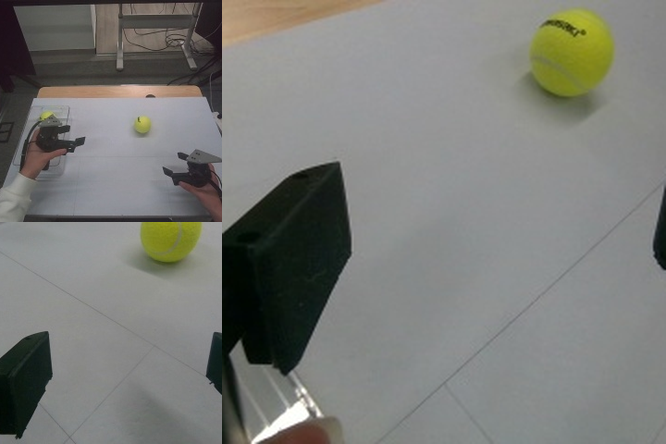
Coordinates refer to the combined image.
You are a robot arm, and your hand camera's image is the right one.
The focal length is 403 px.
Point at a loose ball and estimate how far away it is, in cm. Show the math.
Pixel: (570, 52)
Edges: (529, 52), (613, 52)
Apparent size = 613 − 529 = 84 px
Physical size ≈ 6.4 cm
Distance from the camera = focal length × physical size ÷ apparent size = 403 × 6.4 ÷ 84 = 30.7 cm
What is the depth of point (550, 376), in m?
0.213
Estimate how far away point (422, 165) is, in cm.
27.6
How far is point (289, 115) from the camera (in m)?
0.281
